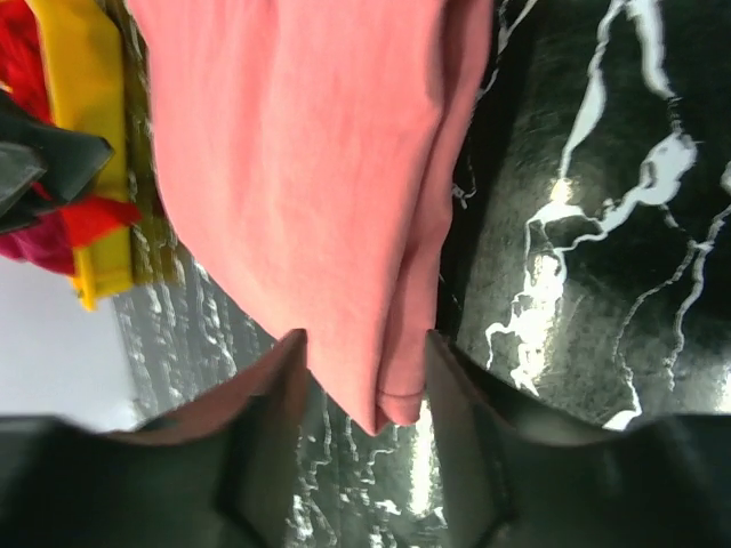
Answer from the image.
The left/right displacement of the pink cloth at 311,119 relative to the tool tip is 21 millimetres left.
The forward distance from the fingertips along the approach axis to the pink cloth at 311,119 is 83 millimetres.
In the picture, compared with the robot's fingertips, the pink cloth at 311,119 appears higher.
